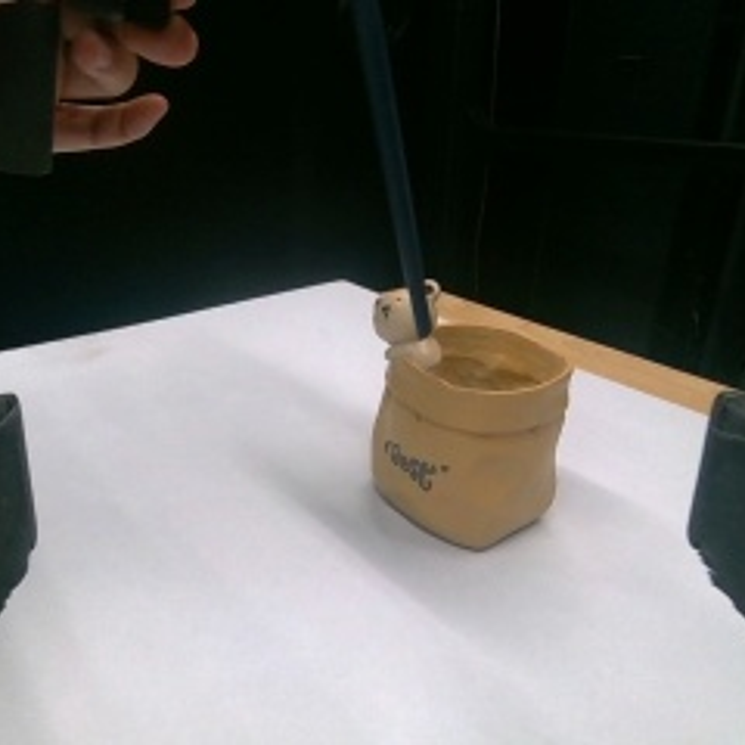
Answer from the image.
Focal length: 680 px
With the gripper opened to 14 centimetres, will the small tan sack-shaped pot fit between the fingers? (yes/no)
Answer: yes
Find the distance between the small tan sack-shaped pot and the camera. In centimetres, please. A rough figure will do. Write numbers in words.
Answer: twenty-seven centimetres
